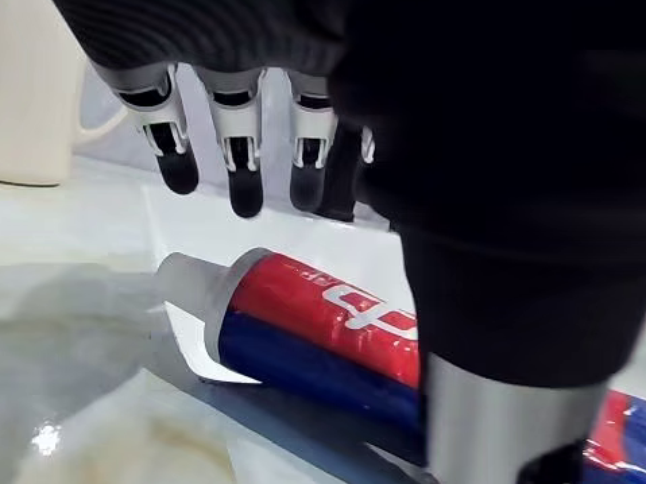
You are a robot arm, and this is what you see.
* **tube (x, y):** (327, 324)
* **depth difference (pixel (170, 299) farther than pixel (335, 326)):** 21 mm
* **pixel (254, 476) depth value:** 109 mm
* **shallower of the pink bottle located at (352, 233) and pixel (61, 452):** not found
